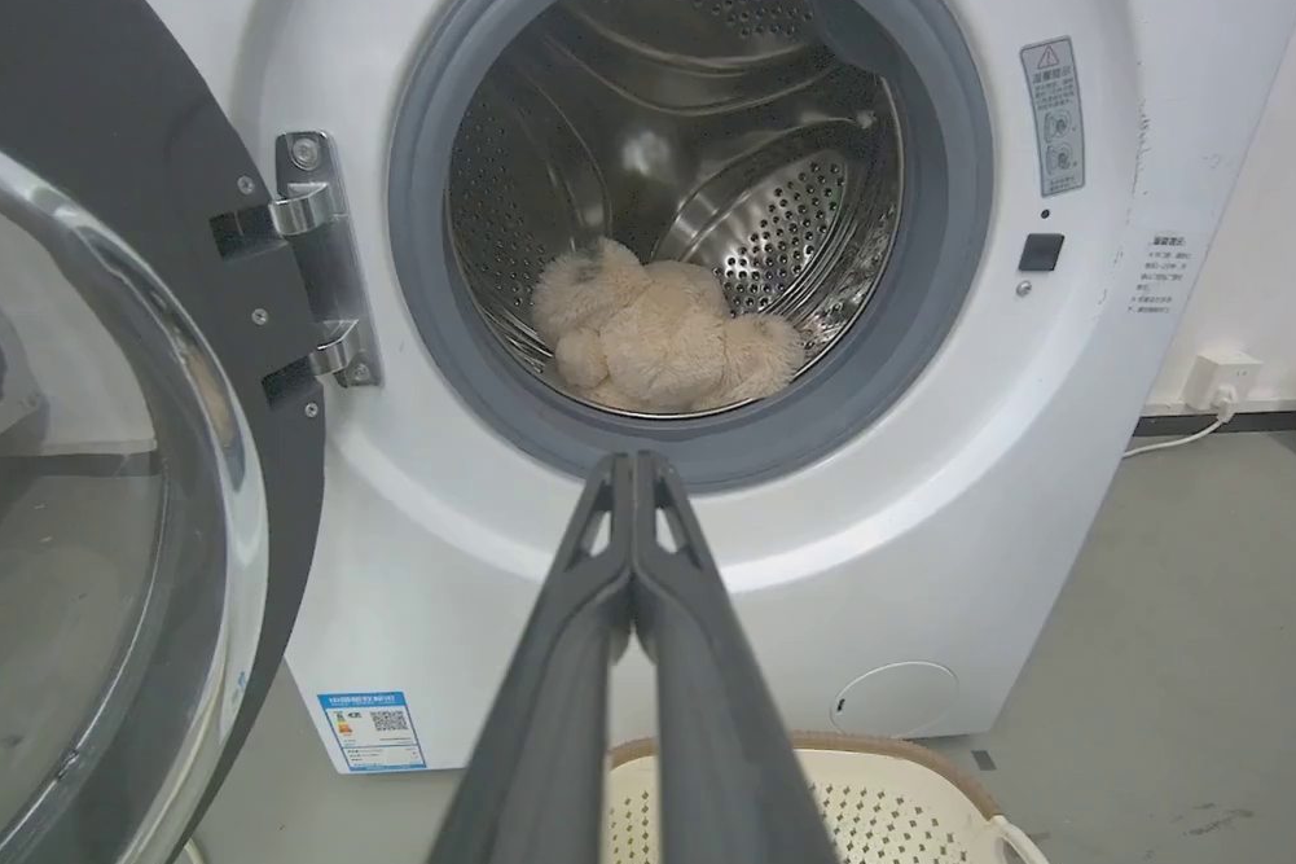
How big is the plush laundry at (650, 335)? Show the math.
True size ≈ 20.8 cm
Edges: (531, 301), (791, 376)
Size in pixels = √((791 - 531)² + (376 - 301)²) = 271 px
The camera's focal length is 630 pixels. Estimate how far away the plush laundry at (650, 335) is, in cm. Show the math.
Distance from the camera = focal length × true size / size in pixels = 630 × 20.8 / 271 = 48.4 cm
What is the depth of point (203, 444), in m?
0.210
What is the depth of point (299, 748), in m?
0.605
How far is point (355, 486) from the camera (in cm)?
40.5
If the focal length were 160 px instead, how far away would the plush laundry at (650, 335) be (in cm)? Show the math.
Distance from the camera = focal length × true size / size in pixels = 160 × 20.8 / 271 = 12.3 cm
